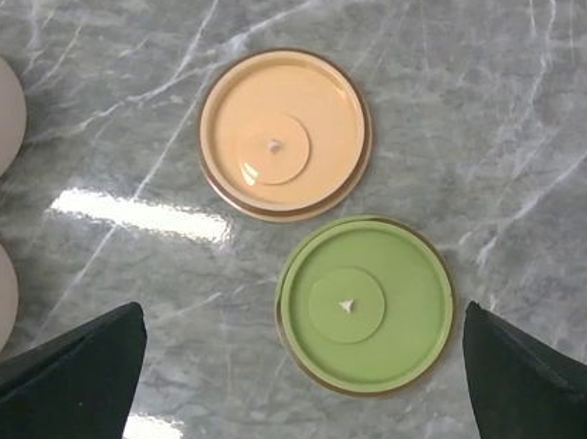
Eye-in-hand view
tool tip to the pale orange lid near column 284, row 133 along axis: 206 mm
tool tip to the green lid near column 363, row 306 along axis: 114 mm
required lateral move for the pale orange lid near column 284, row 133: left
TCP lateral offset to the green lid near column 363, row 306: 32 mm to the right
